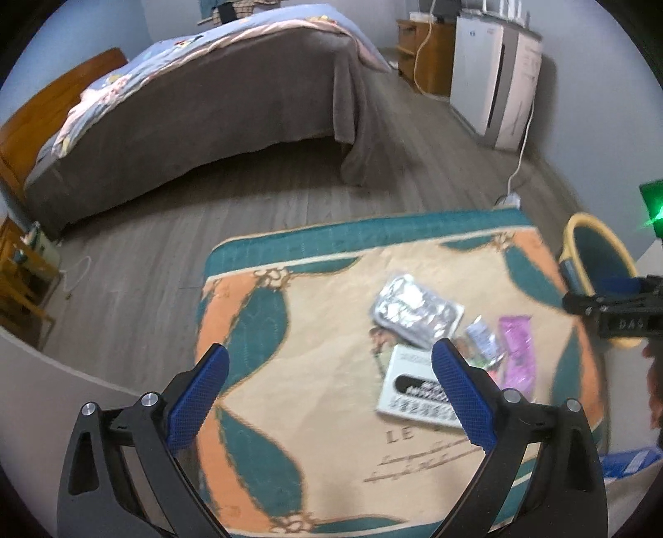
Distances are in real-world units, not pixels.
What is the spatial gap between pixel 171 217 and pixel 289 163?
1.540 feet

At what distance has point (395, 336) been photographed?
0.267 meters

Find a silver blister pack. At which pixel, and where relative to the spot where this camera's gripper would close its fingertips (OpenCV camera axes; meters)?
[417,310], offset (0.096, 0.006, 0.144)

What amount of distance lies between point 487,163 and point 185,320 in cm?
113.8

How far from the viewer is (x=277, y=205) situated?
2.397ft

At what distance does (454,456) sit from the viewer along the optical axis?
18.7 centimetres

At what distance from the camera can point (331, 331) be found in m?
0.278

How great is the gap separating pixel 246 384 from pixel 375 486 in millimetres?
176

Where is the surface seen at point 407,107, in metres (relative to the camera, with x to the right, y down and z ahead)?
(0.391, -0.862, 1.078)

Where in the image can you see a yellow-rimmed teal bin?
(596, 256)

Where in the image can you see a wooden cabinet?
[426, 53]

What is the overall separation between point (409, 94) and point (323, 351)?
1.553 metres

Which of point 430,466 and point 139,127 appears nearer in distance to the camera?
point 430,466

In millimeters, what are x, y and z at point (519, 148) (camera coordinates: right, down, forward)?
(870, -581, 836)

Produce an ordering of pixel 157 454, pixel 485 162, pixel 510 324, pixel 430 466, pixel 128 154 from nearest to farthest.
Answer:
1. pixel 157 454
2. pixel 430 466
3. pixel 510 324
4. pixel 128 154
5. pixel 485 162

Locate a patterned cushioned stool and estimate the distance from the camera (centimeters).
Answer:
[290,414], 23.2 centimeters

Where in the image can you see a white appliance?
(497, 74)

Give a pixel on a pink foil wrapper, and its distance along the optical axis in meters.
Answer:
(518, 349), 0.225 meters

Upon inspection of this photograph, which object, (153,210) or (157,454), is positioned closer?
(157,454)

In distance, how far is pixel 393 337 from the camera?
267mm

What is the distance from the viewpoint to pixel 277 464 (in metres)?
0.202

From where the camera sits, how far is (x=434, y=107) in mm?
1085

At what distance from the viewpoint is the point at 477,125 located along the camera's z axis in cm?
81.1
